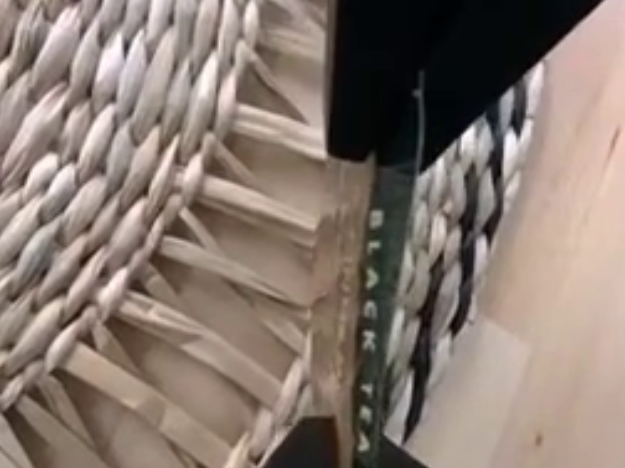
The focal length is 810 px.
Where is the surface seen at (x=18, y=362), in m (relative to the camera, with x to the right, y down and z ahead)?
(-0.044, 0.019, 0.117)

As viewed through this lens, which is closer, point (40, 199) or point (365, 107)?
point (365, 107)

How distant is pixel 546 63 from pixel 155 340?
109 millimetres

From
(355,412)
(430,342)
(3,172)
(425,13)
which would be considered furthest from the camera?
(430,342)

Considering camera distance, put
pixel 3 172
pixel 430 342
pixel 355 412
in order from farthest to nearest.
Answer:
pixel 430 342, pixel 3 172, pixel 355 412

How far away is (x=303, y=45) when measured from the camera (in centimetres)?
15.0

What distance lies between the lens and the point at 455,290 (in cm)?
16.4

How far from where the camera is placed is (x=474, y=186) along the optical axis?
0.552 ft

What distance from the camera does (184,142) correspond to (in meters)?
0.135

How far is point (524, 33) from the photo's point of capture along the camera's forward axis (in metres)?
0.072

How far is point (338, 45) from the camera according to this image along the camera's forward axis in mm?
70

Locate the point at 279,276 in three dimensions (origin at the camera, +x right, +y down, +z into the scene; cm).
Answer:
(-0.6, 0.7, 13.8)

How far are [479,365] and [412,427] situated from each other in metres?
0.022

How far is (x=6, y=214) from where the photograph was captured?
11.8 cm

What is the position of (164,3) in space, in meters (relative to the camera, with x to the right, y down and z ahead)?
(-0.025, -0.038, 0.137)

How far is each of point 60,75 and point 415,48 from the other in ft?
0.249

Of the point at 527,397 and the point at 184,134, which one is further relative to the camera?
the point at 527,397

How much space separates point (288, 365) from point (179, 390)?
2.0 cm

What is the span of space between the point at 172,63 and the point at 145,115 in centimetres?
1.1

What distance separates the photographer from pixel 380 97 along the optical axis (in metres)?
0.074

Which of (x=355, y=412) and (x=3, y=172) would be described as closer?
(x=355, y=412)

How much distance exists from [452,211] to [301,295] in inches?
1.65

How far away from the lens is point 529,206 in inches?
7.01
